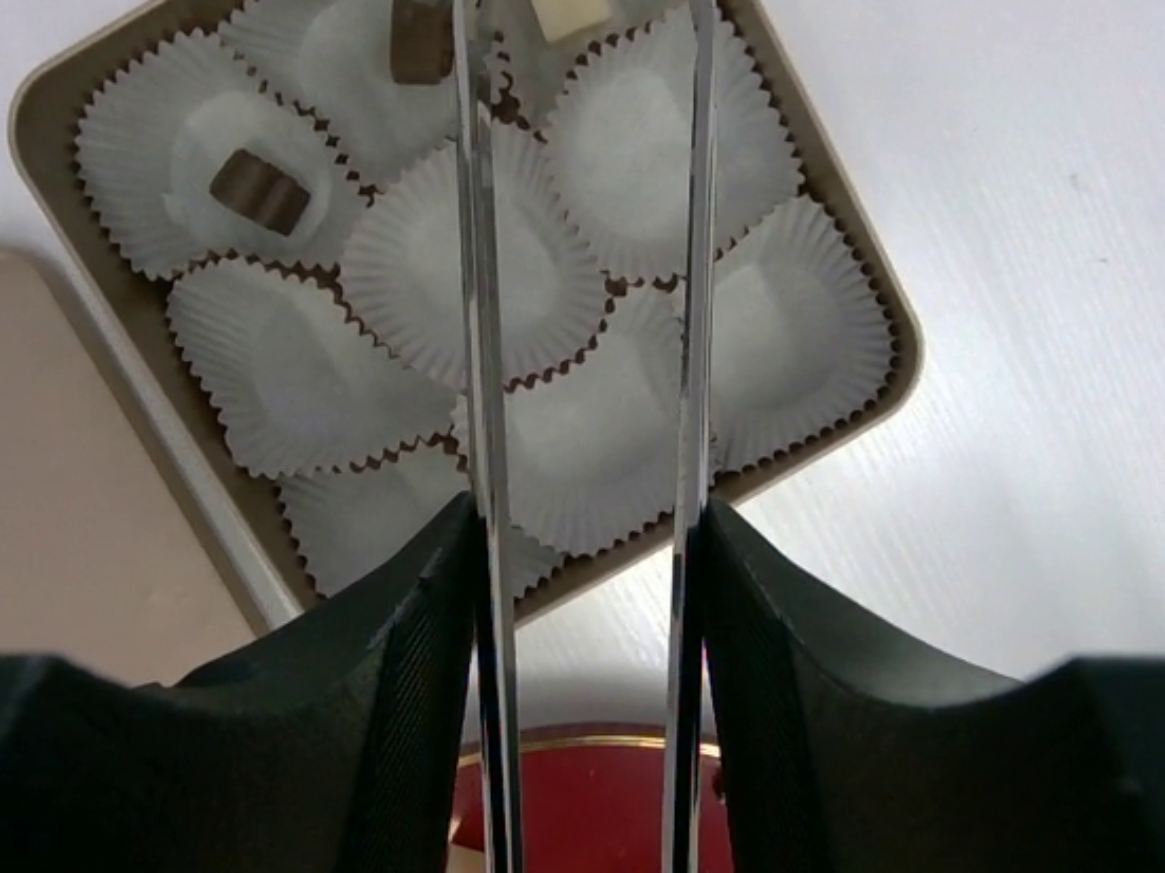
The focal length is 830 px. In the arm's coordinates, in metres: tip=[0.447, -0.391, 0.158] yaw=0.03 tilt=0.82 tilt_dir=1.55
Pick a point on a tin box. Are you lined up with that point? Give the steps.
Tin box: at (28, 115)
Spot straight below the gripper: (570, 451)
Gap right in the image ≈ -0.134 m
Gap up in the image ≈ 0.088 m
Image right, in the arm's axes = (cos(yaw), sin(yaw)) = (cos(0.03), sin(0.03)) = (1.000, 0.030)
Image up, in the arm's axes = (-sin(yaw), cos(yaw)) = (-0.030, 1.000)
Move = gap right × image right + gap up × image up = -0.134 × (1.000, 0.030) + 0.088 × (-0.030, 1.000) = (-0.137, 0.084) m
New position = tip + move = (0.447, -0.391) + (-0.137, 0.084) = (0.310, -0.307) m
Length of the move = √((-0.137)² + 0.084²) = 0.161 m
Lined up (within 0.02 m)? 0.161 ≥ 0.02, so no
